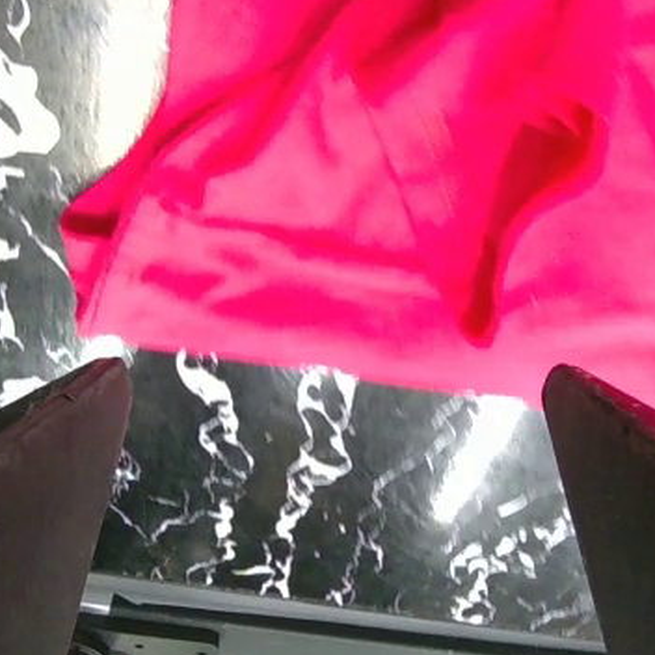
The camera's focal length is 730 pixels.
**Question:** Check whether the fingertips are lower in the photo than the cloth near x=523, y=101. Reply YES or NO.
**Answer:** YES.

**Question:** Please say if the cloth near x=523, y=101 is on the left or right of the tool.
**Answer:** Going by the photo, right.

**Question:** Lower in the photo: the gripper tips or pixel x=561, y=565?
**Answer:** In the photo, pixel x=561, y=565 appears lower than the gripper tips.

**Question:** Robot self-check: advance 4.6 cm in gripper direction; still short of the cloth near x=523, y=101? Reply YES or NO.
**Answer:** YES

